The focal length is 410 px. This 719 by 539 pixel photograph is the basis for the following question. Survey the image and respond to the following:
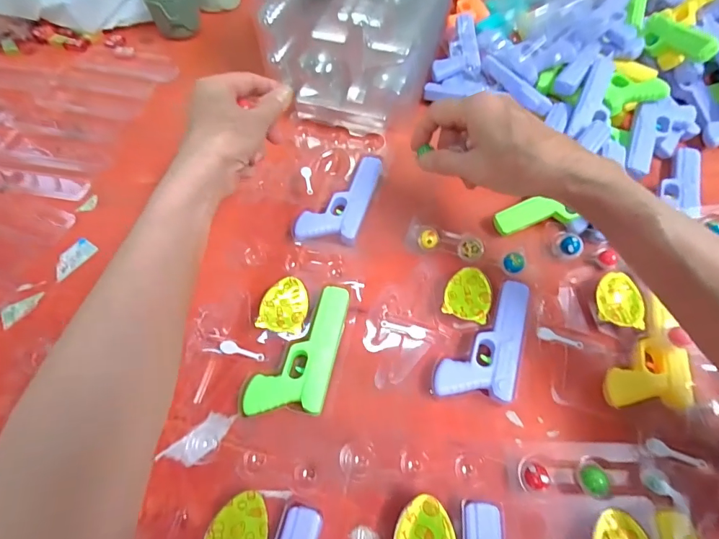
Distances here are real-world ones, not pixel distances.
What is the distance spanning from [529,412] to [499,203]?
20.3 centimetres

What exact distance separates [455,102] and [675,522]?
1.088ft

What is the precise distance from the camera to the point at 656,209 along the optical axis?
0.24 metres

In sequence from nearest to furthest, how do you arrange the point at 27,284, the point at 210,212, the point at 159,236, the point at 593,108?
the point at 159,236 → the point at 210,212 → the point at 27,284 → the point at 593,108

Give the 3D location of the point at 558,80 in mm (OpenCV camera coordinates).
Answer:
(227, -216, 458)

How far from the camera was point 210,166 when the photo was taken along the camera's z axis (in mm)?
283

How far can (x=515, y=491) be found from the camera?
0.28 metres

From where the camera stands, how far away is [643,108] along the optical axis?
44.5 centimetres

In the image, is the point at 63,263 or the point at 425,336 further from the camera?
the point at 63,263

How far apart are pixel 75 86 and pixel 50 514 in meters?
0.55

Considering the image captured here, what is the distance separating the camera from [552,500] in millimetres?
285

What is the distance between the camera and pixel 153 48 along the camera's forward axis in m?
0.57

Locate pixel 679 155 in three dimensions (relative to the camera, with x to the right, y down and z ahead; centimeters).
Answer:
(35.5, -12.6, 44.3)

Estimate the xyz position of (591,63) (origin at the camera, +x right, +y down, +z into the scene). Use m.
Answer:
(0.266, -0.237, 0.460)

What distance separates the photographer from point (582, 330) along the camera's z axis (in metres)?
0.35

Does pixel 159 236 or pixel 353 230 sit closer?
pixel 159 236

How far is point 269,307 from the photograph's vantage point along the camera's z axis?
0.35 m

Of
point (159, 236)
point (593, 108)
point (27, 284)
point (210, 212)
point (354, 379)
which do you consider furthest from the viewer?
point (593, 108)

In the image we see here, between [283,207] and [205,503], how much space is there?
10.54 inches

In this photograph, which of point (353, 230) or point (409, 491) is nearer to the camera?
point (409, 491)

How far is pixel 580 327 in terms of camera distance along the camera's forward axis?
353 millimetres

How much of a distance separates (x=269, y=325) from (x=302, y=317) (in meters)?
0.03

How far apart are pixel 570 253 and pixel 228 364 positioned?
32.5 centimetres
